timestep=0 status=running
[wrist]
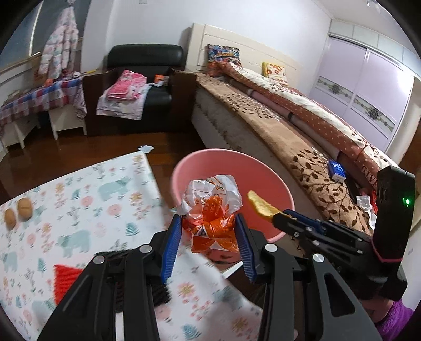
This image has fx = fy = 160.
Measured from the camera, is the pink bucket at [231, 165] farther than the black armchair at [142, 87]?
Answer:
no
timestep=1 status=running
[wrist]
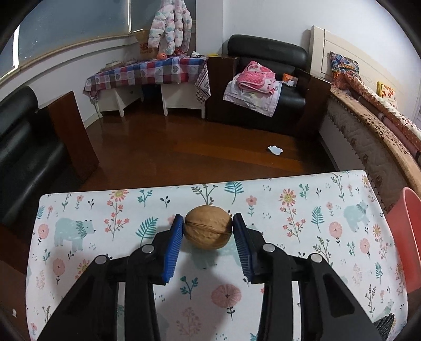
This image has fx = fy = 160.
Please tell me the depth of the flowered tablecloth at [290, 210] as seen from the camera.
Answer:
0.154m
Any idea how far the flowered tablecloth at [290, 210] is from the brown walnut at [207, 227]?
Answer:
0.096m
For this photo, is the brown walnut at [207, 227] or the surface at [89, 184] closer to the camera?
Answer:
the brown walnut at [207, 227]
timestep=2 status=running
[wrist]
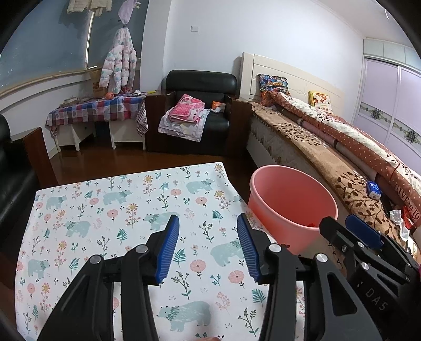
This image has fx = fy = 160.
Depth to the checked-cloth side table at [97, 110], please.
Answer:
1.153m
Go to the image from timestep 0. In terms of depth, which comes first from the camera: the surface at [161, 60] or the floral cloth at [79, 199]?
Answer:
the floral cloth at [79, 199]
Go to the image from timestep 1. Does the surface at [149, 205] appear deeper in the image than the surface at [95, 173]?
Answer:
no
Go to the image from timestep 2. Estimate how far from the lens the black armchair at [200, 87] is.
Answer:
1.567m
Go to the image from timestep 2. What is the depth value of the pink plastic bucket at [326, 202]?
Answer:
0.324m
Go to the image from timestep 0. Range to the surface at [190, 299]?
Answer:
0.157m
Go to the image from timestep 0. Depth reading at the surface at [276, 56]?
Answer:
1.609m
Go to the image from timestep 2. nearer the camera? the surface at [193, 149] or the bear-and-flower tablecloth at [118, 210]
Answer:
the bear-and-flower tablecloth at [118, 210]
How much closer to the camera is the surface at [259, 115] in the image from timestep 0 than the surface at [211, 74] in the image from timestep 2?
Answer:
0.869m
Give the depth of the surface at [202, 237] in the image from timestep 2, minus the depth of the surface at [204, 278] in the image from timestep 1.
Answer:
0.143m
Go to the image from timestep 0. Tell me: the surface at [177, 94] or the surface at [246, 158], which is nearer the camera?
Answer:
the surface at [246, 158]
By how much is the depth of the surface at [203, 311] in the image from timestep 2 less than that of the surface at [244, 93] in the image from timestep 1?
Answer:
0.819m
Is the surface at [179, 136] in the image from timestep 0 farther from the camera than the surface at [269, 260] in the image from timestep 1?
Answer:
yes
